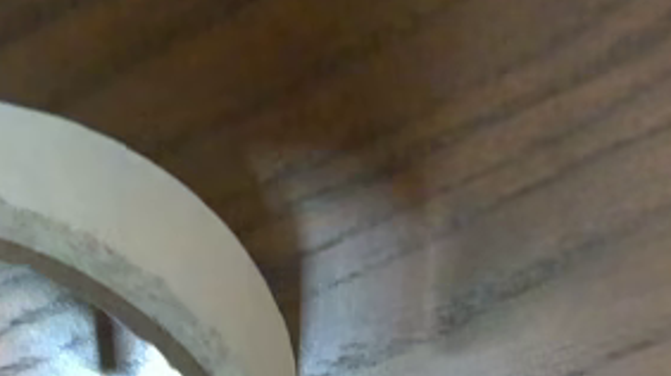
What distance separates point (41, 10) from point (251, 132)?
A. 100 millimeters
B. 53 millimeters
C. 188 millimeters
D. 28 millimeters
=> D
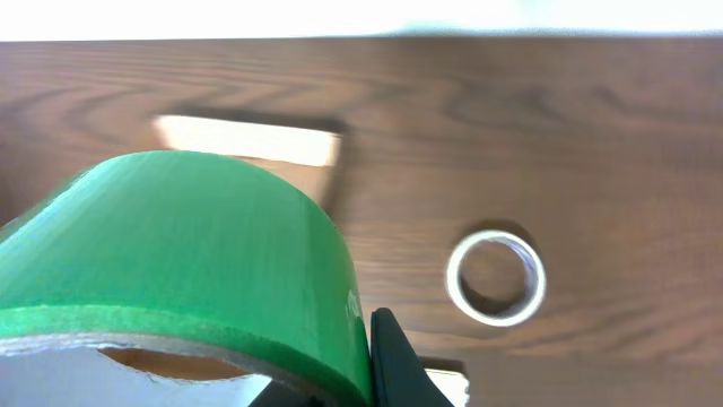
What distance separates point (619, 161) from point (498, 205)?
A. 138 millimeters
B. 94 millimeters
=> A
